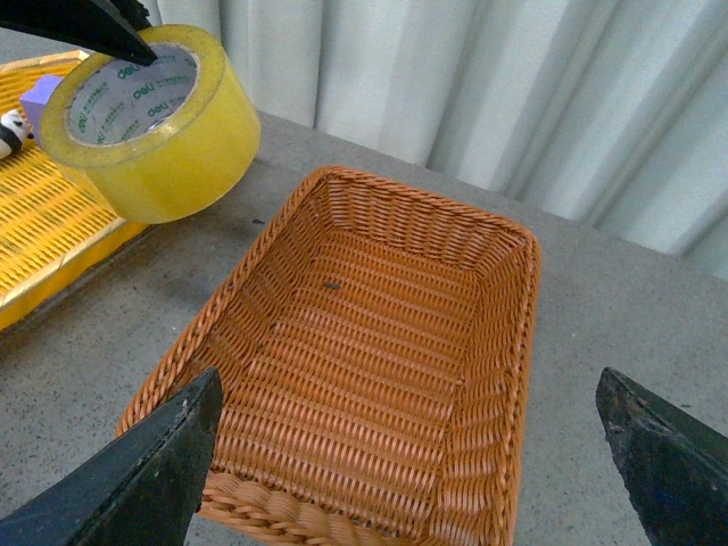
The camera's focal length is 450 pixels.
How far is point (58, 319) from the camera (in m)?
0.377
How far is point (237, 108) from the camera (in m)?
0.250
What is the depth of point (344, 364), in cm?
37.7
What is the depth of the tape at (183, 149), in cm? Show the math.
Actual span ~ 10.4 cm
Opposite edges: (62, 172), (241, 86)
Apparent span = sqrt((241 - 62)**2 + (172 - 86)**2) = 199 px
Depth = focal length * actual span / apparent span = 450 * 10.4 / 199 = 23.5 cm
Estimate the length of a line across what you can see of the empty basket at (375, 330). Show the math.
Actual span ~ 25.2 cm
Opposite edges: (174, 343), (527, 377)
Apparent span = sqrt((527 - 174)**2 + (377 - 343)**2) = 355 px
